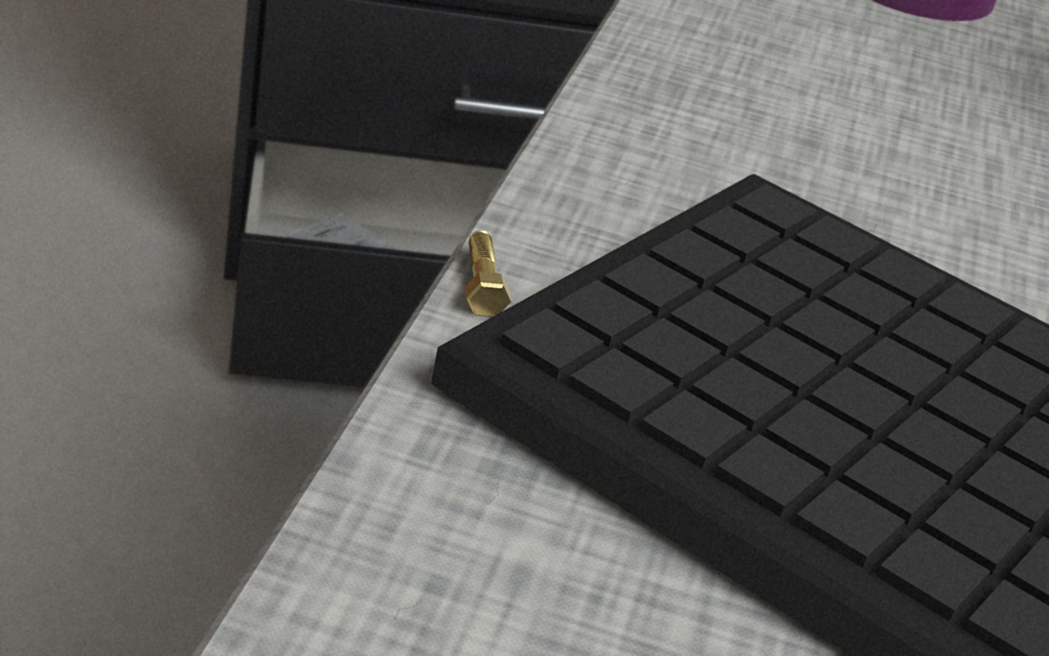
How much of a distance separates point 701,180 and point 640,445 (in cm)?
14.7

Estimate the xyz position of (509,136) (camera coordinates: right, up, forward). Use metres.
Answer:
(-0.014, 0.177, 1.531)

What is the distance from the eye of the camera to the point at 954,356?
0.384 m

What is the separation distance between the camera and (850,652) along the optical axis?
317 millimetres

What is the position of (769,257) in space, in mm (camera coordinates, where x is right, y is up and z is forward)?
(60, 17, 406)

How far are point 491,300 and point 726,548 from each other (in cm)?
9.4

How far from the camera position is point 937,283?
41.0 centimetres

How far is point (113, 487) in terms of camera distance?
1344 millimetres

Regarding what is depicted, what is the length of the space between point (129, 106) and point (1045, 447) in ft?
5.327

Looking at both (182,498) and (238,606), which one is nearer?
(238,606)

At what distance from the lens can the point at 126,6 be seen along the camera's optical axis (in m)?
2.064

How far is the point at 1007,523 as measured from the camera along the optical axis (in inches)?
13.19

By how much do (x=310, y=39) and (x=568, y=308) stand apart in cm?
113.6

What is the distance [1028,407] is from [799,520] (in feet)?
0.263

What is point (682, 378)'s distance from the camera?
1.174 feet

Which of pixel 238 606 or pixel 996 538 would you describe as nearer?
pixel 238 606

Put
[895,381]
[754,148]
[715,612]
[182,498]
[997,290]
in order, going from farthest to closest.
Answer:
[182,498]
[754,148]
[997,290]
[895,381]
[715,612]

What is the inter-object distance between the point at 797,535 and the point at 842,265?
0.107 m

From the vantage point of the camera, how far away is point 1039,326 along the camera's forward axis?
401 mm

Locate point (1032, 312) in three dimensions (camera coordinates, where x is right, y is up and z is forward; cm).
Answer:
(13.5, 0.4, 44.1)

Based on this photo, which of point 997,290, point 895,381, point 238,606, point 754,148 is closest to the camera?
point 238,606

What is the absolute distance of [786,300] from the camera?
39.1cm

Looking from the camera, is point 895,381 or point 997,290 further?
point 997,290
